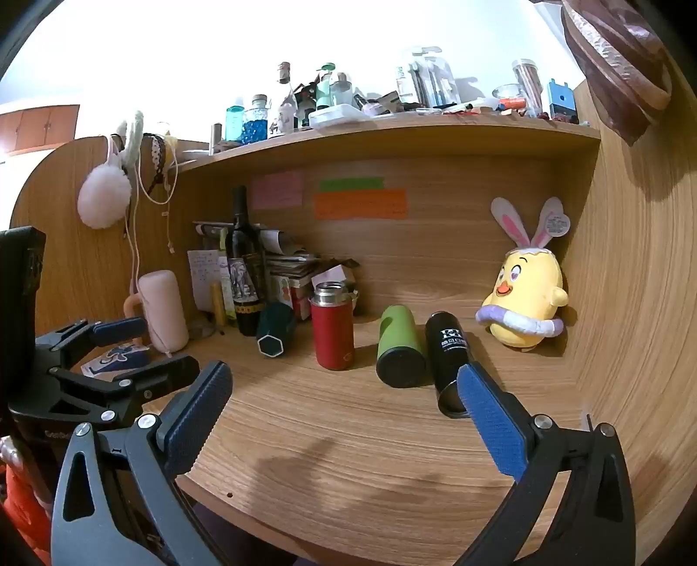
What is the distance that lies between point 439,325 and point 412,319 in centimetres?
5.7

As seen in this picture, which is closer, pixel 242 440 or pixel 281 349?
pixel 242 440

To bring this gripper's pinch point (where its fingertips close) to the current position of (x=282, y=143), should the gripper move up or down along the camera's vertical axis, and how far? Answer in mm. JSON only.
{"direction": "up", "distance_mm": 252}

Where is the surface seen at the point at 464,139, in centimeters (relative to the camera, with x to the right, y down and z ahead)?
(18.3, -22.6, 33.2)

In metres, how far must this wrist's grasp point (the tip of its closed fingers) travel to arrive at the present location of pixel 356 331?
0.408

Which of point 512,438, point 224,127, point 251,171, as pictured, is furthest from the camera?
point 251,171

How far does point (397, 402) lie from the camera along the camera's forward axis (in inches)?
12.62

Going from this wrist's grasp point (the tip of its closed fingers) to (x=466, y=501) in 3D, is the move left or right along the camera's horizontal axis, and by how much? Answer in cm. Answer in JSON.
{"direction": "right", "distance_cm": 11.0}

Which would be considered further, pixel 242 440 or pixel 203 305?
pixel 203 305

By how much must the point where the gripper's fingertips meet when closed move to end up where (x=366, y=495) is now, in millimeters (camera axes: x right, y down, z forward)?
(20, 152, 62)

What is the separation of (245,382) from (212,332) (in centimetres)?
21.9

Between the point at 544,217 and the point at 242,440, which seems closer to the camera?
the point at 242,440

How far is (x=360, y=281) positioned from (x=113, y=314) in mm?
545

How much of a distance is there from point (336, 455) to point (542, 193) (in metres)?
0.575

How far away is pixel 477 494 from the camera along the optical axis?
170 mm

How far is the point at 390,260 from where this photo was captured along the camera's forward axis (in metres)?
0.578

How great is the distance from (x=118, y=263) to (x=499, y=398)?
1.921ft

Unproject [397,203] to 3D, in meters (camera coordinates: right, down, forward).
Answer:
(0.113, -0.176, 0.535)

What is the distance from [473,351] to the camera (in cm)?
42.0

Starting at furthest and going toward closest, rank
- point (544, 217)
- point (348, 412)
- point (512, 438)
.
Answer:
point (544, 217) > point (348, 412) > point (512, 438)

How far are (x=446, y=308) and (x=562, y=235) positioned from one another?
0.298 m

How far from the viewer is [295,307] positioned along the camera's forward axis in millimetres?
561

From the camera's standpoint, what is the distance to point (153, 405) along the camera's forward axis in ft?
0.961

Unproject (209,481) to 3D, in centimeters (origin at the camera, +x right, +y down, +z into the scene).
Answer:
(-13.5, 19.5, 19.4)

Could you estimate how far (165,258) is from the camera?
1.620 ft

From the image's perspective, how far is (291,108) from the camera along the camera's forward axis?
1.230ft

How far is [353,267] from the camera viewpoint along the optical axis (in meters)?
0.603
